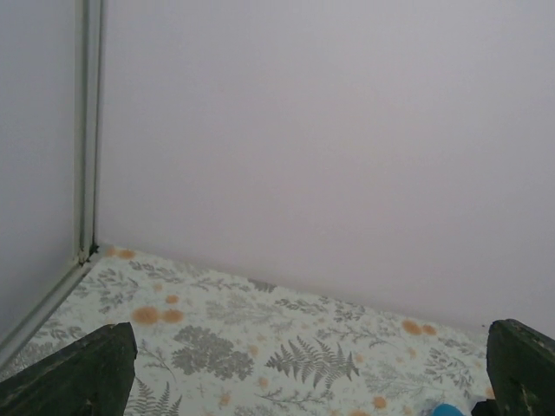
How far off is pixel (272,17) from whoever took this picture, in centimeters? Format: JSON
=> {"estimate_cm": 54.0}
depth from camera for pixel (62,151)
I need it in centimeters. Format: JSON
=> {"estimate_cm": 59.0}
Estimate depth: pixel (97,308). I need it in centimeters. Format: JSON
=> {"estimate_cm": 59.4}
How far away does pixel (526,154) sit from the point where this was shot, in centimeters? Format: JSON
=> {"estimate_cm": 59.3}
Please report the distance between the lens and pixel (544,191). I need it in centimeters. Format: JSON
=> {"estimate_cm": 62.0}
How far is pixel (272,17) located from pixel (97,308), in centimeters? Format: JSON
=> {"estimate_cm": 51.0}
